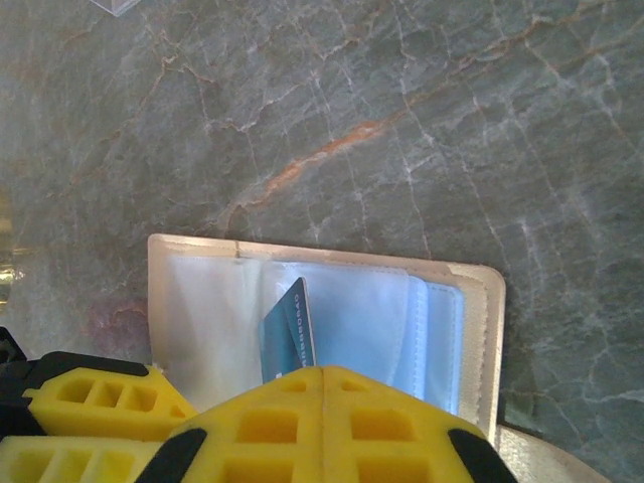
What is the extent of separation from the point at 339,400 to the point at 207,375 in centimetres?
11.8

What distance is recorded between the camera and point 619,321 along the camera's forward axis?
0.288 ft

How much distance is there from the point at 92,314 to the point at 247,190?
0.161 metres

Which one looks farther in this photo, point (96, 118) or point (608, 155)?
point (96, 118)

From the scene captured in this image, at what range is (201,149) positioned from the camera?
0.181 m

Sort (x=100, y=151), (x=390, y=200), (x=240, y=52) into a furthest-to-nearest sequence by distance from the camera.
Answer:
(x=100, y=151), (x=240, y=52), (x=390, y=200)

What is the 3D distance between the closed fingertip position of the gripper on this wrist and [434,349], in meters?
0.035

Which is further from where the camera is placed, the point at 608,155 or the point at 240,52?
the point at 240,52

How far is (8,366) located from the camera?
0.482 ft

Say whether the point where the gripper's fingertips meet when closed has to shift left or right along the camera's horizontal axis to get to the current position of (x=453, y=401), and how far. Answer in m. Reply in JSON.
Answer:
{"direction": "right", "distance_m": 0.034}

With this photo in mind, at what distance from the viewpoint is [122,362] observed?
0.530 feet

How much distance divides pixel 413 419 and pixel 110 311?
222 mm

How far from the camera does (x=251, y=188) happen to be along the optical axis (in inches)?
6.32

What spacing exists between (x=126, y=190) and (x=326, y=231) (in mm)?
145

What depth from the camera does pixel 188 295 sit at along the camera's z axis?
18.2 centimetres

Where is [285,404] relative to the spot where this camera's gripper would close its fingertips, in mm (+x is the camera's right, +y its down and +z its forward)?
(-8, -5, -22)

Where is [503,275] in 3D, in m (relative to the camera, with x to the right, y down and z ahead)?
(0.047, 0.010, 0.103)

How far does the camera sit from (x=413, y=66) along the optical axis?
0.118 meters

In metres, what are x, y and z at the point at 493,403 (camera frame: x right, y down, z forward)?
(0.042, 0.042, 0.099)

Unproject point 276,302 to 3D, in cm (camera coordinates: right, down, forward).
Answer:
(-1.9, 2.4, 14.6)

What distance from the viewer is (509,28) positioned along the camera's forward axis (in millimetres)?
102

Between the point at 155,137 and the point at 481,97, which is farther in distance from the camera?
the point at 155,137

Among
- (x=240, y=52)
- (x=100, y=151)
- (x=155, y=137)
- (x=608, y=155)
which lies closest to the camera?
(x=608, y=155)

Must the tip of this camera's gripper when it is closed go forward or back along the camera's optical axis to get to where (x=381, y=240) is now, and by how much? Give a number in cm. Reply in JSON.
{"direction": "forward", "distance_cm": 3.1}

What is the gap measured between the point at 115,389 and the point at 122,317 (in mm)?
84

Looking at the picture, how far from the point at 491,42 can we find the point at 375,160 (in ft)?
0.147

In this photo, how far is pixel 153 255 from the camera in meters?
0.200
